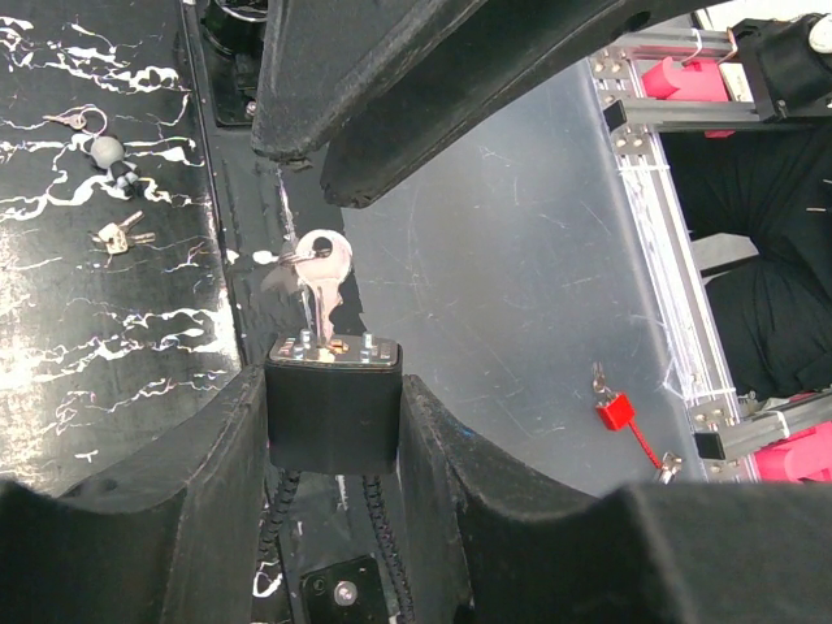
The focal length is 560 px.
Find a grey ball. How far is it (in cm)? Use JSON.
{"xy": [108, 150], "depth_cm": 47.3}
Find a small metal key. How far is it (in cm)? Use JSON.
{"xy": [321, 267], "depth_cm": 13.7}
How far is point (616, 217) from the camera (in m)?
0.683
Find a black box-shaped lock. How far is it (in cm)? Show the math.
Position in the image: (333, 384)
Endpoints: (333, 338), (333, 473)
Span in the image = 473 - 338 = 135 px
Actual span ~ 3.4 cm
Depth = focal length * actual span / span in the image = 560 * 3.4 / 135 = 14.1 cm
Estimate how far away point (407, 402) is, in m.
0.122
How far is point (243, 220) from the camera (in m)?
0.519
